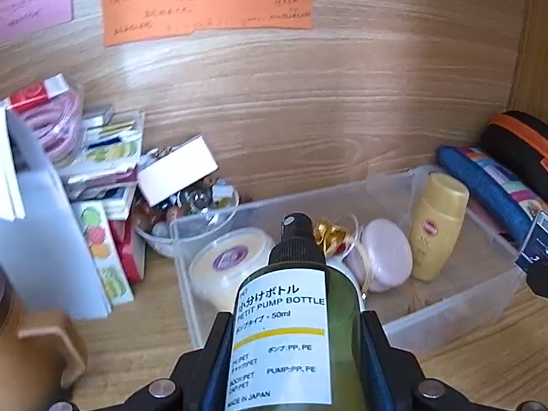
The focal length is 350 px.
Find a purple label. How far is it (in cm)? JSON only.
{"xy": [233, 256], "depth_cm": 25.0}
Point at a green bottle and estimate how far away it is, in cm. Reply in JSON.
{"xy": [293, 396], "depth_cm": 7.3}
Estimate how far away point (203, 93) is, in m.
0.330
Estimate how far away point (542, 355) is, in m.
0.258
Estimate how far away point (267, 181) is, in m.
0.412
